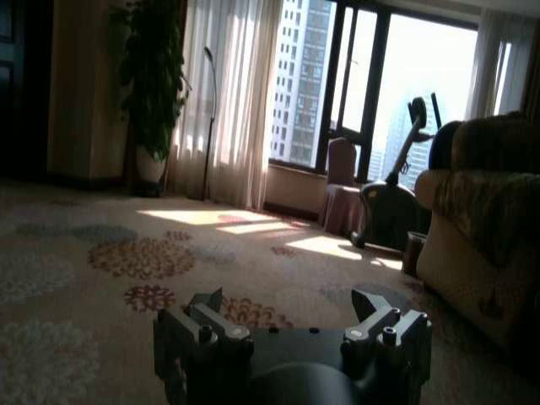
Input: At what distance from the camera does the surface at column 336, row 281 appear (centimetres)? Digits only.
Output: 181.1
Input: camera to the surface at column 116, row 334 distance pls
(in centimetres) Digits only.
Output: 94.2
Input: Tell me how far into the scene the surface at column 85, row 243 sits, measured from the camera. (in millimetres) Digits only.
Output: 1584
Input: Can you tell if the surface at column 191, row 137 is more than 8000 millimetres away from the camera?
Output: No
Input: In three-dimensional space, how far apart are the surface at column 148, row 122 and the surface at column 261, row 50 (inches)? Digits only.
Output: 62.4
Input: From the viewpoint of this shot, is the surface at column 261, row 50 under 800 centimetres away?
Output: Yes
